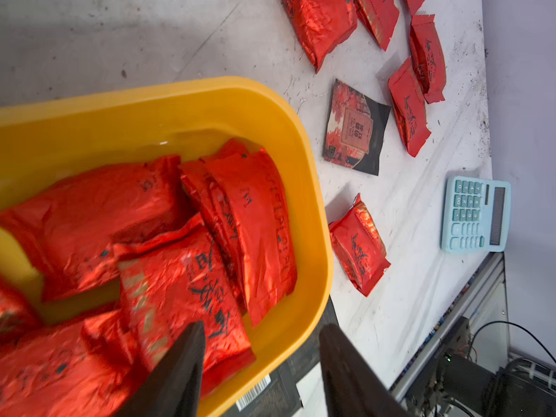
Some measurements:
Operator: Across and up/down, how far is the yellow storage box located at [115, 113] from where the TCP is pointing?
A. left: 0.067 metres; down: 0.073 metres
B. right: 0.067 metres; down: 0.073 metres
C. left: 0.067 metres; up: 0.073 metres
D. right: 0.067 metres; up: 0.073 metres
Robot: C
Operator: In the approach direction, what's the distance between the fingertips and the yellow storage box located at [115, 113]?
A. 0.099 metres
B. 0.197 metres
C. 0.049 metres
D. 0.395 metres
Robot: C
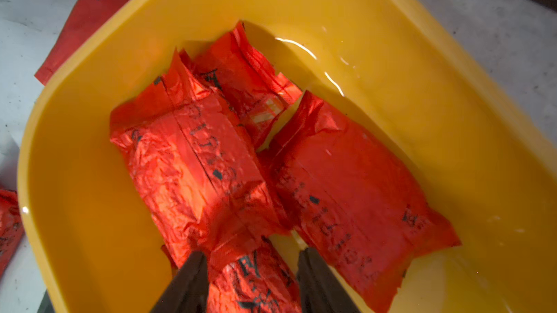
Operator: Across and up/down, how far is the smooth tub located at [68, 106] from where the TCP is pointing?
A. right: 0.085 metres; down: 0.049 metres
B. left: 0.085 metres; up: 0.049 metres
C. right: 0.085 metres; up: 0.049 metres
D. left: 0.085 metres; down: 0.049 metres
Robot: B
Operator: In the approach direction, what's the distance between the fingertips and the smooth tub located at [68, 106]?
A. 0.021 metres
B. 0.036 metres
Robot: B
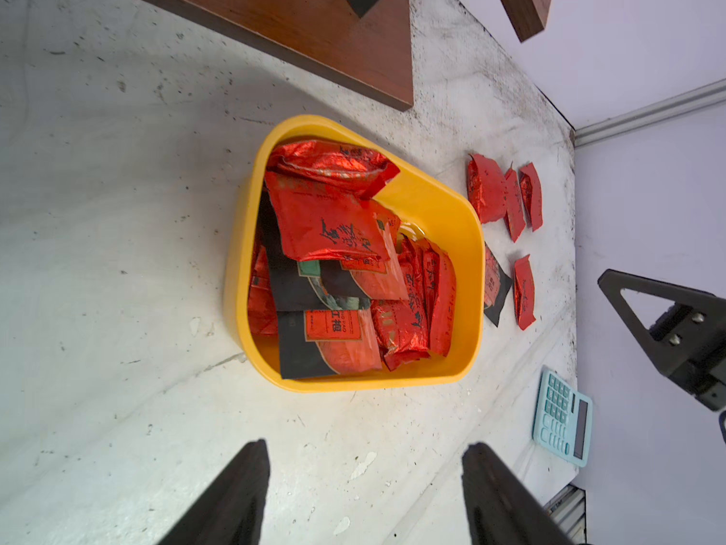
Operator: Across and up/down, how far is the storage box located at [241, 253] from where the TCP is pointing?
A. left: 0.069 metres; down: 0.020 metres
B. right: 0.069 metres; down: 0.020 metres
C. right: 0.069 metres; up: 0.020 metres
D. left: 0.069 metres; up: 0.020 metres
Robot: D
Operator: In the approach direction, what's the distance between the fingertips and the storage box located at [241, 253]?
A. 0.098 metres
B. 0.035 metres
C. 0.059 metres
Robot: A
